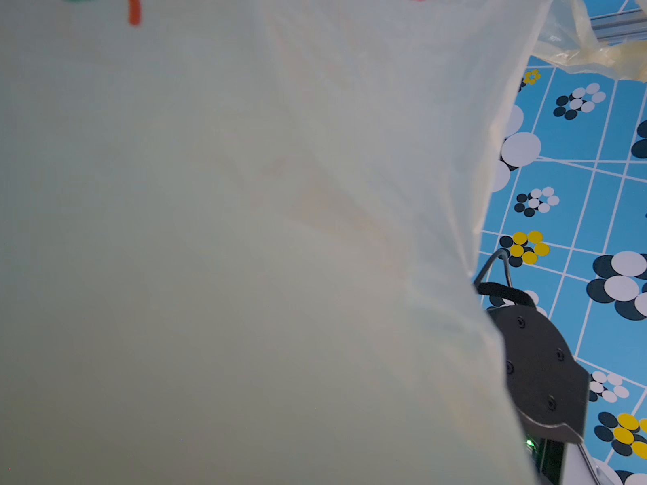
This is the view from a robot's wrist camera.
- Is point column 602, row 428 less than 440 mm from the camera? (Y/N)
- N
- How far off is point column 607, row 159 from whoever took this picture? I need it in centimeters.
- It's about 55.8 cm away.
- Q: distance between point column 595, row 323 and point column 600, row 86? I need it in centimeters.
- 46.4 cm
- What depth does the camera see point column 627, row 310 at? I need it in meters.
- 0.555 m, roughly.
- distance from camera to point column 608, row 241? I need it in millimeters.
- It's about 565 mm away.
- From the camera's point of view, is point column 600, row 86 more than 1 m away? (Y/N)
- N
